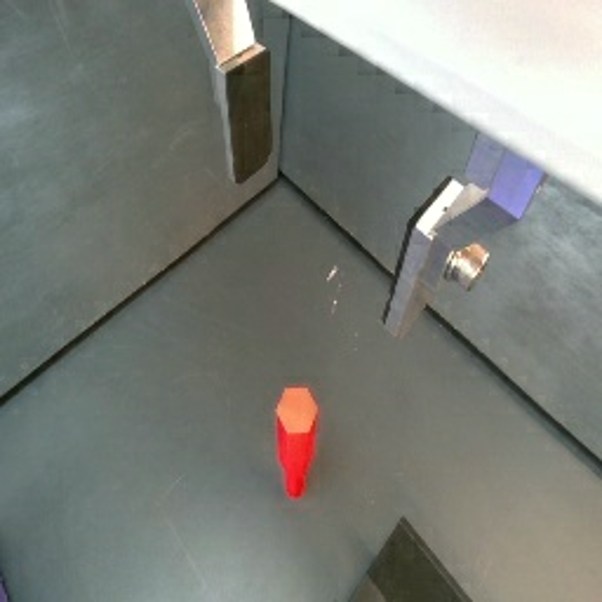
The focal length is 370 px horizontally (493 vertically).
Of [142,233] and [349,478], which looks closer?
[349,478]

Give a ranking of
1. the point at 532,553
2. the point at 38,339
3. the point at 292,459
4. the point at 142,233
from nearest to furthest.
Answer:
1. the point at 292,459
2. the point at 532,553
3. the point at 38,339
4. the point at 142,233

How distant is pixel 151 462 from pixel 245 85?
23.9cm

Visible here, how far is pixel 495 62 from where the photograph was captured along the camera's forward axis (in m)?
0.064

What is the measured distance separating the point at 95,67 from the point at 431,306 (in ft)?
1.143

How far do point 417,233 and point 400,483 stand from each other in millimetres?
213

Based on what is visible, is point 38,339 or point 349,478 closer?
point 349,478

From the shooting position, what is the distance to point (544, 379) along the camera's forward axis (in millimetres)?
300

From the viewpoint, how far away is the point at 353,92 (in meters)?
0.356

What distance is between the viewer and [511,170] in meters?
0.087

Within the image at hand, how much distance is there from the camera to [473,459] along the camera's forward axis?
28.9 cm

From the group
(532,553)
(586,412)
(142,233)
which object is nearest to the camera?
(532,553)

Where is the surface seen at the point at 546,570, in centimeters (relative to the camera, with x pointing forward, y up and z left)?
(25.3, -13.9, -17.5)

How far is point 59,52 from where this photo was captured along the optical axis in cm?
31.2

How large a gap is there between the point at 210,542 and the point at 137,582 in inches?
2.01

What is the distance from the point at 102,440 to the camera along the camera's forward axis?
0.964ft

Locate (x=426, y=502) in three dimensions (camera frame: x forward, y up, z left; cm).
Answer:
(27.4, -11.1, -9.9)

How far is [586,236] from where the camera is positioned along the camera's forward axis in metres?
0.280

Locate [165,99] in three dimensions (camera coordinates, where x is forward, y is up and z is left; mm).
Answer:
(360, 151, 126)

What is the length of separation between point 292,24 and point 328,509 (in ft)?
1.144

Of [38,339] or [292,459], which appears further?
[38,339]

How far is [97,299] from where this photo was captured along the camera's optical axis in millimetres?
339

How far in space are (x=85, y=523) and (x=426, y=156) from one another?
35.6 centimetres
